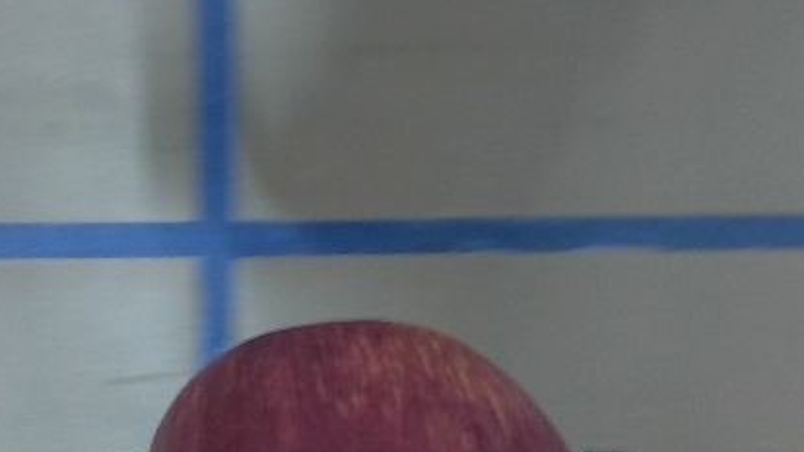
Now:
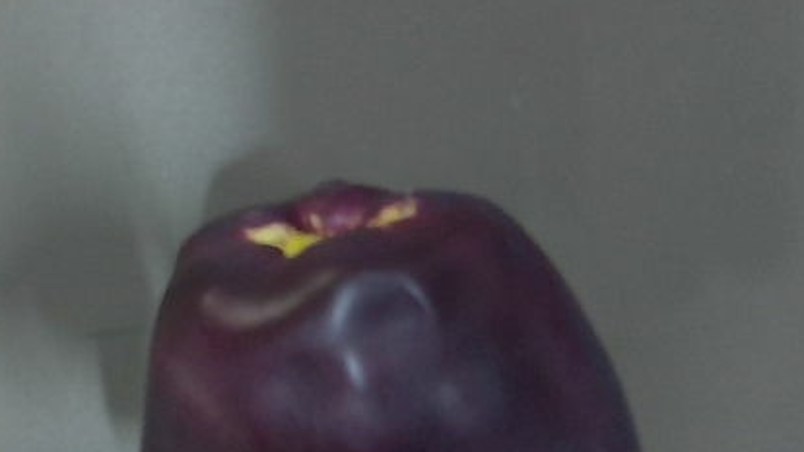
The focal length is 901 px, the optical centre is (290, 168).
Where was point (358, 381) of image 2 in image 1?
out of view
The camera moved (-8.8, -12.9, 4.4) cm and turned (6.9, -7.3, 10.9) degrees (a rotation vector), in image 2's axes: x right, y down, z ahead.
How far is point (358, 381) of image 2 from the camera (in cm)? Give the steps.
Match in image 1: out of view, so can't triangulate
Depth ≈ 13.1 cm
